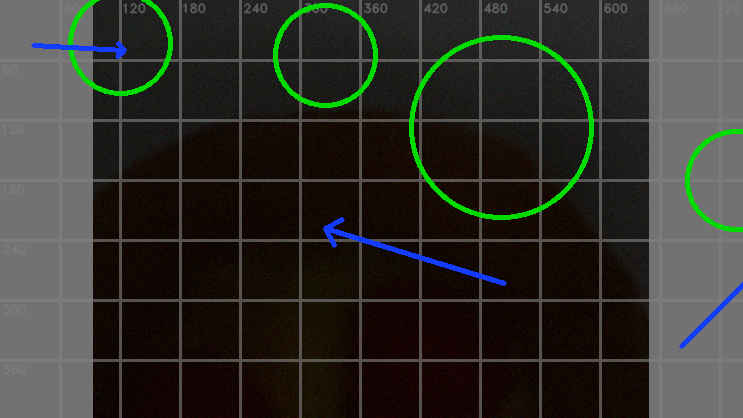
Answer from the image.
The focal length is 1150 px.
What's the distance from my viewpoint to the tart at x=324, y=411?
Approx. 11.7 centimetres

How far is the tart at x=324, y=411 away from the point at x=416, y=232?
Approx. 2.1 centimetres

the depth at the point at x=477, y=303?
Approx. 11.6 centimetres

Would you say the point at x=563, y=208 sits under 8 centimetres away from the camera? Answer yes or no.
No

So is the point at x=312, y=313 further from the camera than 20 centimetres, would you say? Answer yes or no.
No

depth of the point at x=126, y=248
Approx. 11.6 centimetres

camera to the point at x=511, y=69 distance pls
Approx. 14.5 centimetres

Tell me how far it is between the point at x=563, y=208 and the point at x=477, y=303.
Approx. 1.3 centimetres

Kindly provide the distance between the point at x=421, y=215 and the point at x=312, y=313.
Approx. 1.5 centimetres

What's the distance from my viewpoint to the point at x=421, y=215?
Approx. 11.5 centimetres

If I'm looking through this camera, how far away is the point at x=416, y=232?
Approx. 11.5 centimetres

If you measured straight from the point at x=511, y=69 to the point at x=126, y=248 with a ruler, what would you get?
Approx. 5.5 centimetres

